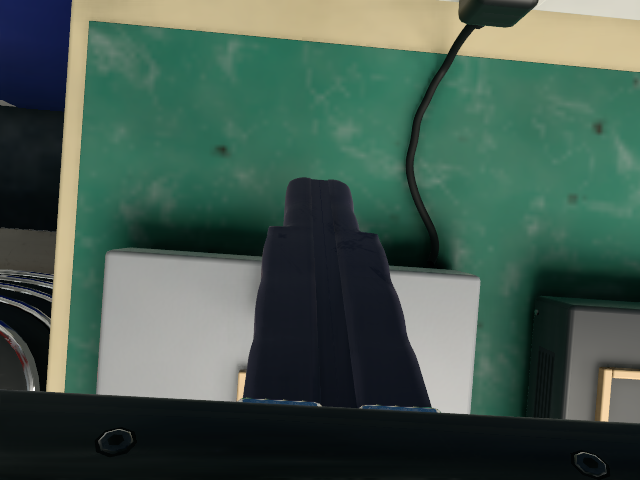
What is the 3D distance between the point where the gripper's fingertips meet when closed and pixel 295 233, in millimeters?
52

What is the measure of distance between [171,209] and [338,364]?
35.4 cm

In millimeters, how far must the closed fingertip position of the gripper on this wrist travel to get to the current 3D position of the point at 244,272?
184

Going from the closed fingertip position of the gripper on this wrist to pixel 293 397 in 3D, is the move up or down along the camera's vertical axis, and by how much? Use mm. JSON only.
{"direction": "down", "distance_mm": 36}

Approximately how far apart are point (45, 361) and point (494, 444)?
75.4cm

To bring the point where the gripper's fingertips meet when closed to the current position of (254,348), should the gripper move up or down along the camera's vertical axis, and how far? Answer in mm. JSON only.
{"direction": "down", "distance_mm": 30}

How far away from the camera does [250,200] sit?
442mm

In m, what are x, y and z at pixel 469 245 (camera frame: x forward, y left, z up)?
(0.453, -0.116, -0.004)

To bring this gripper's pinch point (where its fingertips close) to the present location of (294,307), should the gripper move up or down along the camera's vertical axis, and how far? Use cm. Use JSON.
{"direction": "down", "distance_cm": 2.4}

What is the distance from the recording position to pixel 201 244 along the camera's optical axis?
1.444 feet

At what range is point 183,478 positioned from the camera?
0.215ft

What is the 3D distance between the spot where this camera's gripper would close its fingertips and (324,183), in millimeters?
13

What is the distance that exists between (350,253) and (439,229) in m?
0.315

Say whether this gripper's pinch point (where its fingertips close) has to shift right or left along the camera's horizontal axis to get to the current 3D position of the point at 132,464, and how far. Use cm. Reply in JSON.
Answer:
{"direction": "left", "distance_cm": 2.0}

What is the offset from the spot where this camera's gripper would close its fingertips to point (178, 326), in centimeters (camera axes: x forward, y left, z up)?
(17.3, 9.1, -6.7)

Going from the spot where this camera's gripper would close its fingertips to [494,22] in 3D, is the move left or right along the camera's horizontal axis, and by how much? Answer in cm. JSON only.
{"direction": "right", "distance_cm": 10.2}

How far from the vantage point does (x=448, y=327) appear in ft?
1.287

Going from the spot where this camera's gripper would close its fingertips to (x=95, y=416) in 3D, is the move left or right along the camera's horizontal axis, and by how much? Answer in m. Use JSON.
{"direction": "left", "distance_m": 0.027}

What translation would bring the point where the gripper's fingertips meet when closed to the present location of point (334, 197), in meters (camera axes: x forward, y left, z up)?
(-0.022, -0.006, 0.003)

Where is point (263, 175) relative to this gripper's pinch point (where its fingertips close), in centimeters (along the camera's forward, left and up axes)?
(23.4, 4.1, 3.8)
